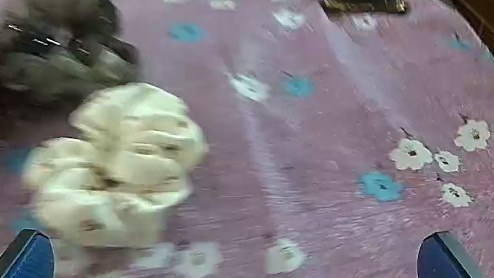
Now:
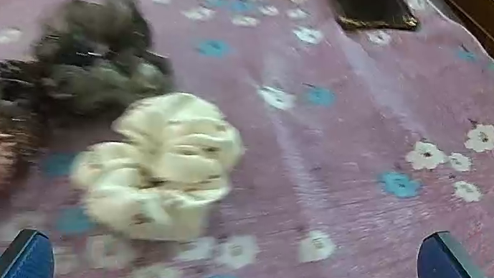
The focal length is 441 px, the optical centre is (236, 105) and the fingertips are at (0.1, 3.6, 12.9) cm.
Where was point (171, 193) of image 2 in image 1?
[125, 196]
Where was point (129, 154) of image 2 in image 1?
[84, 151]
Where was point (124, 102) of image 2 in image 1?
[83, 93]
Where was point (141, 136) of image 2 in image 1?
[97, 131]
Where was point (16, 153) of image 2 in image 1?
out of view
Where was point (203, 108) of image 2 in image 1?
[165, 101]
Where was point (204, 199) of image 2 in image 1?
[161, 203]
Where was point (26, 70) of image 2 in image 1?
out of view
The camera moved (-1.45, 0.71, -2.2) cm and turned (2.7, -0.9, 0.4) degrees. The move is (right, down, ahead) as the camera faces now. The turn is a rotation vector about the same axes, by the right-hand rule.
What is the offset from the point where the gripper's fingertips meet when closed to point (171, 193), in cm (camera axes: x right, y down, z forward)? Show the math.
Same point in image 1: (125, 196)
Lens distortion: too large to triangulate
Estimated depth: about 21.6 cm
Right of the camera = (x - centre x) * depth / focal length = (171 - 236) * 21.6 / 441 = -3.2 cm
Down from the camera = (y - centre y) * depth / focal length = (193 - 105) * 21.6 / 441 = 4.3 cm
From the fingertips = (right, down, depth) - fingertips = (-3.2, 4.3, 21.6) - (0.1, 3.6, 12.9) = (-3.3, 0.7, 8.7) cm
If I closed now, would that point be between the fingertips? no
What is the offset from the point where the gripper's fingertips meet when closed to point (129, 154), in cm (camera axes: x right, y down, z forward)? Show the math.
Same point in image 1: (84, 151)
Lens distortion: too large to triangulate
Estimated depth: about 23.3 cm
Right of the camera = (x - centre x) * depth / focal length = (129 - 236) * 23.3 / 441 = -5.7 cm
Down from the camera = (y - centre y) * depth / focal length = (154 - 105) * 23.3 / 441 = 2.6 cm
From the fingertips = (right, down, depth) - fingertips = (-5.7, 2.6, 23.3) - (0.1, 3.6, 12.9) = (-5.8, -1.0, 10.4) cm
If I closed now, would that point be between the fingertips? no
